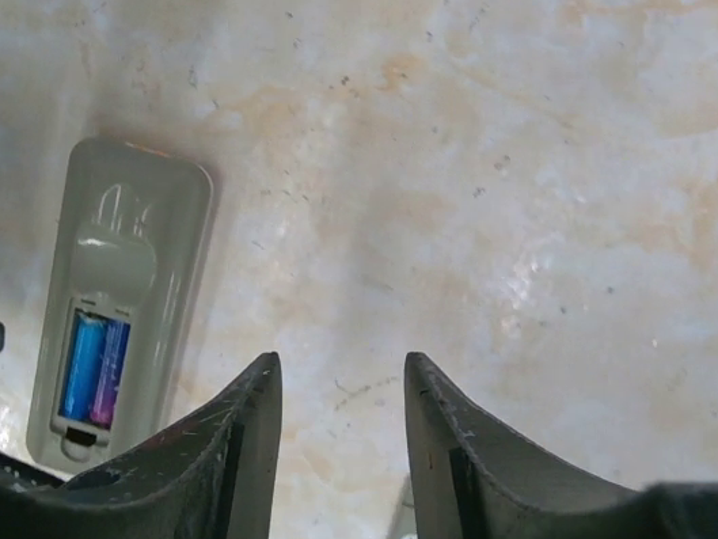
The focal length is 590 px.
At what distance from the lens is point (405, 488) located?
0.239 metres

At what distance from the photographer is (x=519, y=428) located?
22.9 cm

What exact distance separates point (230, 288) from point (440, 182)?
8.8cm

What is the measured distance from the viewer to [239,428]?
0.304 feet

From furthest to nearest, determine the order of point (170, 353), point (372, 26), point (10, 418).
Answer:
point (10, 418), point (170, 353), point (372, 26)

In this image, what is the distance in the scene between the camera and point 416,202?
212 millimetres

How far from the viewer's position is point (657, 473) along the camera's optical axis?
23.0 cm

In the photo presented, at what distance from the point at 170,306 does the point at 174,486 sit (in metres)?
0.151

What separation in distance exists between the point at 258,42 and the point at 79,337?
0.404ft

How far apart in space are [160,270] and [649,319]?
0.584 feet

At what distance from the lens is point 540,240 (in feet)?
0.697

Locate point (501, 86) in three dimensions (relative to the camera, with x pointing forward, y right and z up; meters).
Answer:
(0.202, 0.049, 0.063)

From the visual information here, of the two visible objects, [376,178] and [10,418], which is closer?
[376,178]

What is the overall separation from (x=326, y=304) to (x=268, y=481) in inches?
4.29

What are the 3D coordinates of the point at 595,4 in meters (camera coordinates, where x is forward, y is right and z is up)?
(0.194, 0.078, 0.087)

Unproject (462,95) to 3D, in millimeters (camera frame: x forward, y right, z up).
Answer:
(203, 35, 60)

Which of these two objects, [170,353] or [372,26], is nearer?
[372,26]

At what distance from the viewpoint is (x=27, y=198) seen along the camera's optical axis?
0.222 meters

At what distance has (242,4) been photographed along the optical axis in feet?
0.660

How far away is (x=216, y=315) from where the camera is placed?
227 millimetres

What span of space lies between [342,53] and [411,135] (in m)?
0.036

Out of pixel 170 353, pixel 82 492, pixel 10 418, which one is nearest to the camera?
pixel 82 492
